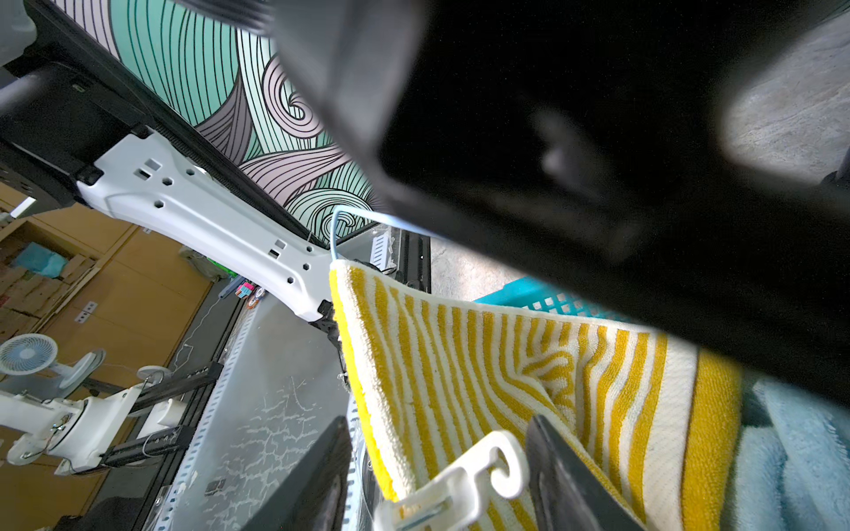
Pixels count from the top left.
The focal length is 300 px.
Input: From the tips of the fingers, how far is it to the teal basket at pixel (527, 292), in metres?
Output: 0.19 metres
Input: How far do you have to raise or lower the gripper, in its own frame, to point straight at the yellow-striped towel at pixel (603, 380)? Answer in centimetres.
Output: 8 centimetres down
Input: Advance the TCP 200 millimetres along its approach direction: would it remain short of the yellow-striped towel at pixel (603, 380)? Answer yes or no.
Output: no
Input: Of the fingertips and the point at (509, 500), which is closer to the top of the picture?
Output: the fingertips
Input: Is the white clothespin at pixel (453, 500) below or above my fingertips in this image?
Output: below
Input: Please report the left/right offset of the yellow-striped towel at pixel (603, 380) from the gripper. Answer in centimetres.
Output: 12 centimetres to the right
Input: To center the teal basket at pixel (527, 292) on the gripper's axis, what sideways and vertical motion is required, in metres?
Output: 0.08 metres to the right, 0.05 metres down
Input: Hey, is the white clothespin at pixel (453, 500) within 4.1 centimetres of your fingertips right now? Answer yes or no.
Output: yes
